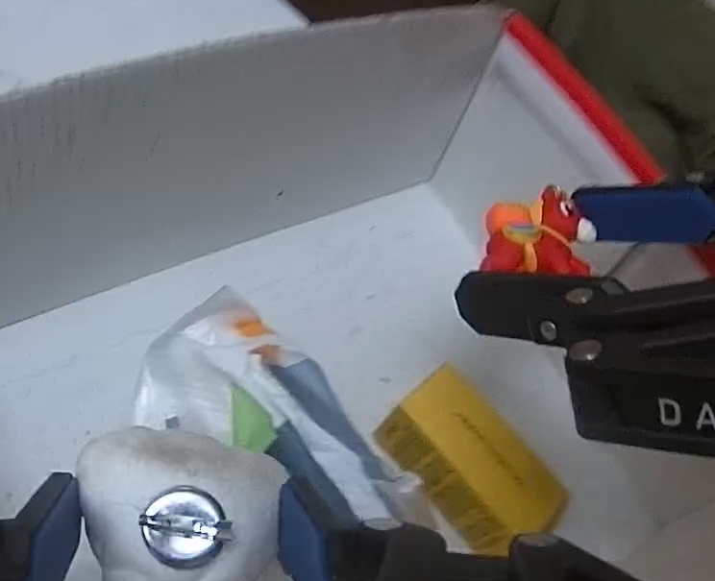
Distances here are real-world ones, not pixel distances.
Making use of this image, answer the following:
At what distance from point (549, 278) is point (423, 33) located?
0.406 ft

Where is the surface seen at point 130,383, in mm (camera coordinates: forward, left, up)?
(250, 82, -34)

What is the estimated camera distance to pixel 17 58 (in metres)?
0.327

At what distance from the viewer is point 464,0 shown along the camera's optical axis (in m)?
1.940

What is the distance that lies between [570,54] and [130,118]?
1.723 ft

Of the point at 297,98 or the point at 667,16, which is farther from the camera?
the point at 667,16

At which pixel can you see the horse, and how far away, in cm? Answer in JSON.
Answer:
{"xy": [528, 237], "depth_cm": 21.3}

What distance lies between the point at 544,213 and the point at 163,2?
0.893 ft

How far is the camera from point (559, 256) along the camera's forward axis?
212 millimetres

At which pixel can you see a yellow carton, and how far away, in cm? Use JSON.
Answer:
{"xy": [470, 458], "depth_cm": 24.2}

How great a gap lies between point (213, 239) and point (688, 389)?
206 millimetres

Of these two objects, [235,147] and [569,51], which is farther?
[569,51]

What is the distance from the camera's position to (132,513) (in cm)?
13.8

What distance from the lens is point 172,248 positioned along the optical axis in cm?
27.2

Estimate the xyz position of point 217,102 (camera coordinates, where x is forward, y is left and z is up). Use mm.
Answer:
(225, 44, 61)

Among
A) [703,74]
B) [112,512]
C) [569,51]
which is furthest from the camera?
[569,51]

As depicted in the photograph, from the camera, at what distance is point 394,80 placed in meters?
0.269

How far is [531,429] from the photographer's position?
29.5 centimetres

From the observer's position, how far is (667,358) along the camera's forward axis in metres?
0.128

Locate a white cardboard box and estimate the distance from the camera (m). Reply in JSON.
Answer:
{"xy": [105, 208], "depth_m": 0.231}
